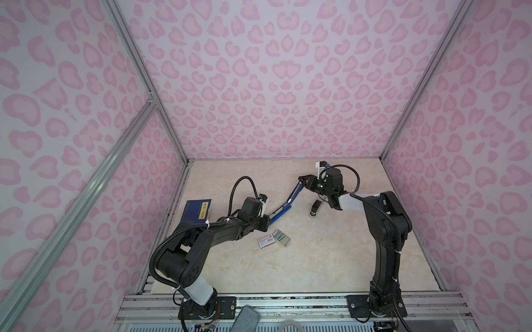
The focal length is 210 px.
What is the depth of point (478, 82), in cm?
69.8
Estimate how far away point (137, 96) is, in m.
0.84
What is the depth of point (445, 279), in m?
0.85
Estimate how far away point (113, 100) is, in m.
0.73
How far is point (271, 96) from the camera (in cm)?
97.3
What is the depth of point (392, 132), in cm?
112.7
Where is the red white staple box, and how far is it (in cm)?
(264, 241), 89.9 cm
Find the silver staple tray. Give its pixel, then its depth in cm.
(278, 234), 92.7 cm
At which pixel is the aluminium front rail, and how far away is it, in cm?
(437, 306), 76.3 cm
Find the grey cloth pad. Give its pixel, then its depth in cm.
(247, 315), 70.5 cm
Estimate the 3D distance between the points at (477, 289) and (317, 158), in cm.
84.8
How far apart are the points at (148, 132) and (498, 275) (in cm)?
139.9
